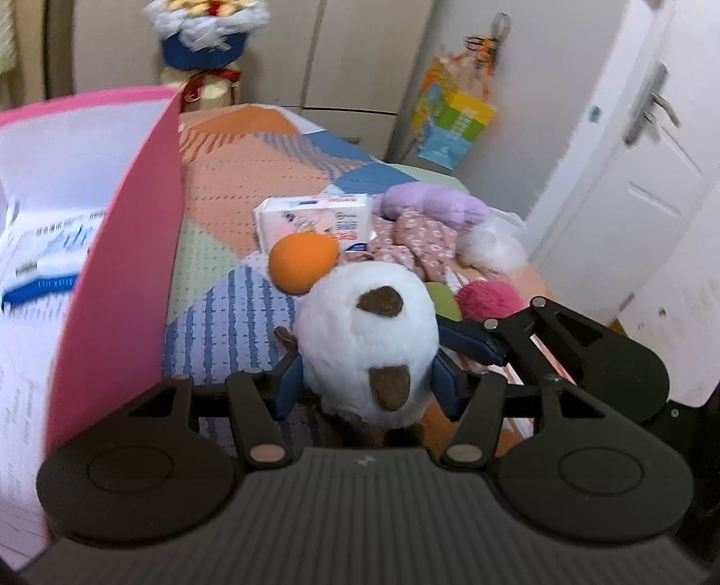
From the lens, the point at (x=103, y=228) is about 0.086 m away.
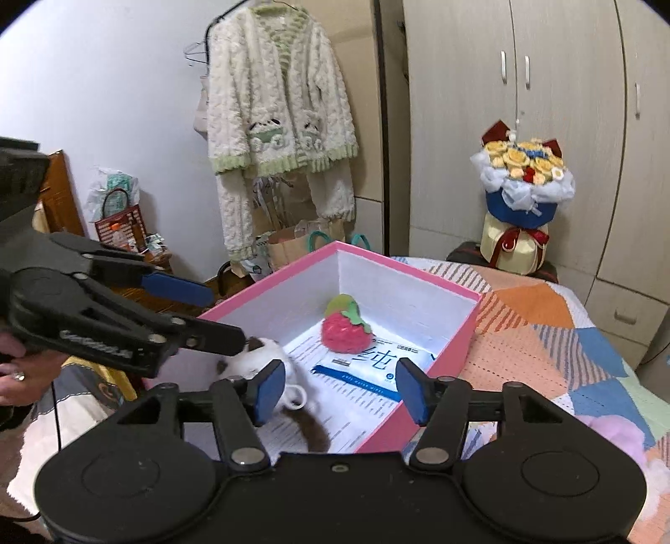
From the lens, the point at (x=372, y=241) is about 1.395 m away.
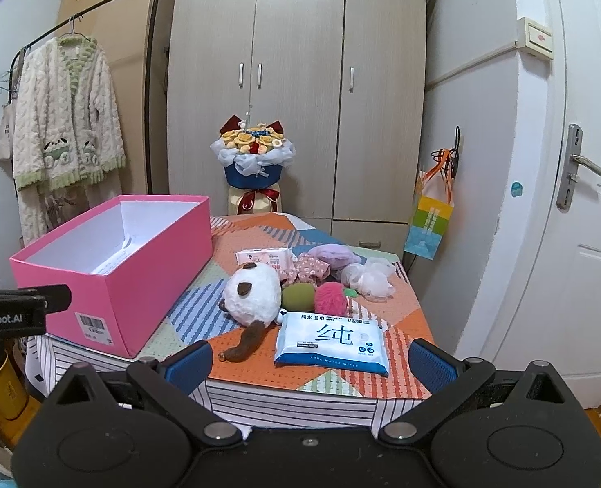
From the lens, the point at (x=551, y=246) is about 0.598 m away.
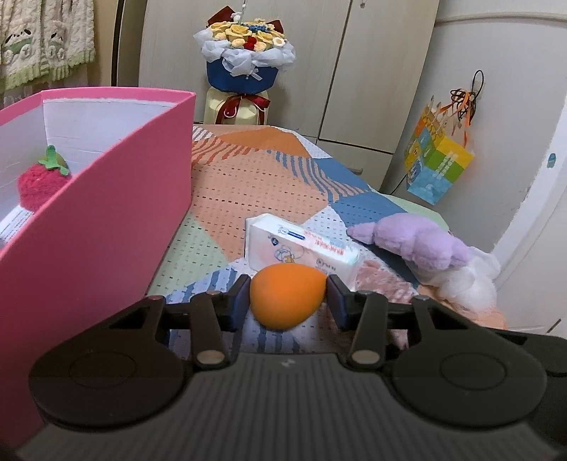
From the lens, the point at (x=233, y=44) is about 0.528 m away.
